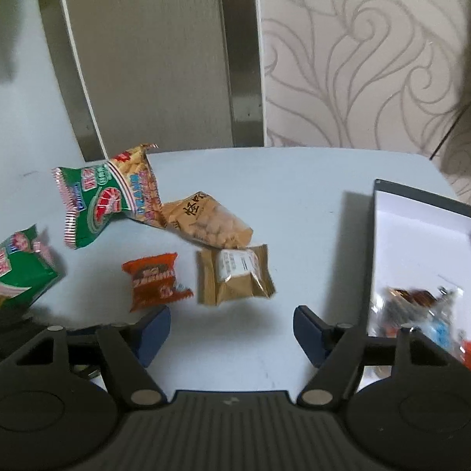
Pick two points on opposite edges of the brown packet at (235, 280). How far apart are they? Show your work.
Actual size ≈ 4.2 cm
Endpoints: (233, 250), (237, 298)
Size in pixels = √((237 − 233)² + (298 − 250)²) = 48 px
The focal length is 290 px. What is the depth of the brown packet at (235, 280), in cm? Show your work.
Depth = focal length × actual size / size in pixels = 290 × 4.2 / 48 = 25.4 cm
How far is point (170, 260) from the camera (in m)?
0.264
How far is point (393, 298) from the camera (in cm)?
20.4
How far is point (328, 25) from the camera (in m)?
0.377
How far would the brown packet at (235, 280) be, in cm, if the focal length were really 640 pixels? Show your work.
Depth = focal length × actual size / size in pixels = 640 × 4.2 / 48 = 56.0 cm
